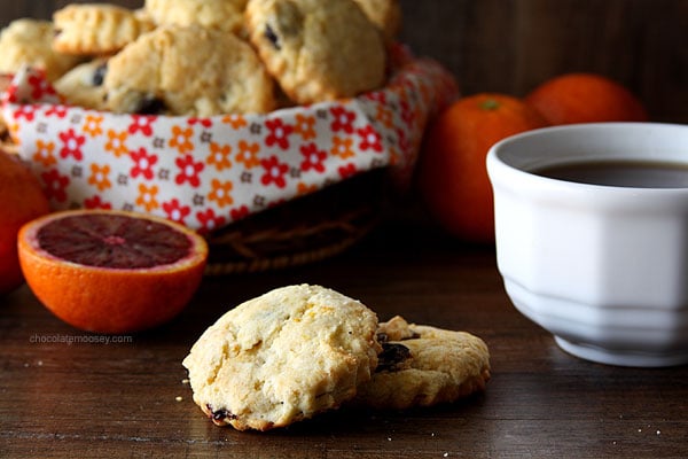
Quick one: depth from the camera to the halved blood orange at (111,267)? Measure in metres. 0.553
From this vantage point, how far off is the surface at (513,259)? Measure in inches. 20.7
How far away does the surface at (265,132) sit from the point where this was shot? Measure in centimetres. 61.2
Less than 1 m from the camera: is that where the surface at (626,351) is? Yes.
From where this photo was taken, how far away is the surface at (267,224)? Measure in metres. 0.627
